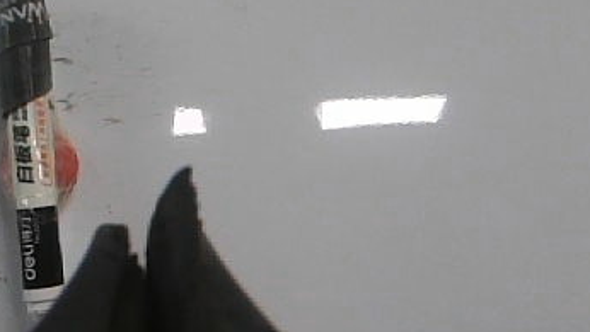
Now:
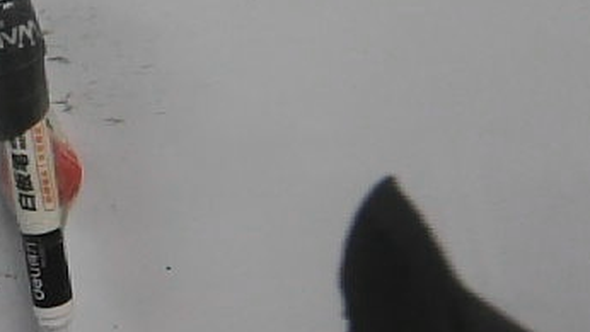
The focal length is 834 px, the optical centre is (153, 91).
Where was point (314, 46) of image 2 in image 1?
[299, 56]
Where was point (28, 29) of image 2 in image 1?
[37, 8]
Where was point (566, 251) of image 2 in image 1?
[562, 269]
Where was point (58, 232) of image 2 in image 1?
[54, 210]
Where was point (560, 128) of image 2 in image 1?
[537, 141]
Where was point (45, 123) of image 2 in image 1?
[47, 101]
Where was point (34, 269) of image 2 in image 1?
[28, 247]
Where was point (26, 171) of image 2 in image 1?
[26, 142]
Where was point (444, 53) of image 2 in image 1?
[420, 66]
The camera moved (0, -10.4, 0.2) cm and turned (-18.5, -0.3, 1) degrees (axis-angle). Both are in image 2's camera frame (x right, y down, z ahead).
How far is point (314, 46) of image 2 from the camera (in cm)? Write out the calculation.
In image 1: (299, 56)
Lens distortion: small
Corrected for the turn = (299, 56) rotated by (18.5, 0.3, -1) degrees = (311, -231)
Parallax in y = -231 - 46 = -277 px
Pixels from centre = -231 - 91 = -322 px
Depth = (focal length * move down - pixels from centre * move ahead) / parallax = (834 * (-10.4) - (-322) * 0.2) / (-277) = (-8673.6 - (-64.4)) / (-277) = -8609.2 / (-277) = 31.1 cm
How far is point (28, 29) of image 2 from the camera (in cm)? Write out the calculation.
In image 1: (37, 8)
Lens distortion: small
Corrected for the turn = (37, 8) rotated by (18.5, 0.3, -1) degrees = (27, -281)
Parallax in y = -281 - 29 = -310 px
Pixels from centre = -281 - 91 = -372 px
Depth = (focal length * move down - pixels from centre * move ahead) / parallax = (834 * (-10.4) - (-372) * 0.2) / (-310) = (-8673.6 - (-74.4)) / (-310) = -8599.2 / (-310) = 27.7 cm
